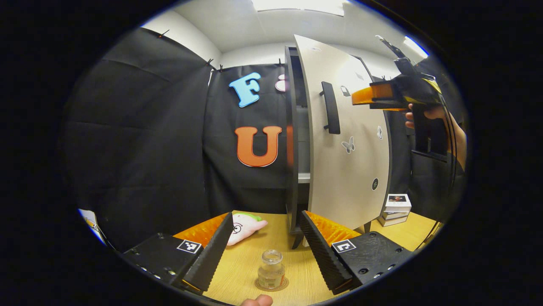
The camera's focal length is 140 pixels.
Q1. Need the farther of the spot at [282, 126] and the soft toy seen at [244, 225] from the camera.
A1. the spot at [282, 126]

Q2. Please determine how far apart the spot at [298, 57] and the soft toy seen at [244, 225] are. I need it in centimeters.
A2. 82.2 centimeters

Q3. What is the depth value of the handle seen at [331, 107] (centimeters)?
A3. 33.7 centimeters

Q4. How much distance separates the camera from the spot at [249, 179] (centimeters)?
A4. 83.1 centimeters

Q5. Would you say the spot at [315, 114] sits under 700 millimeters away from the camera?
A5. yes

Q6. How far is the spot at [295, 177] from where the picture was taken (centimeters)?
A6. 36.2 centimeters

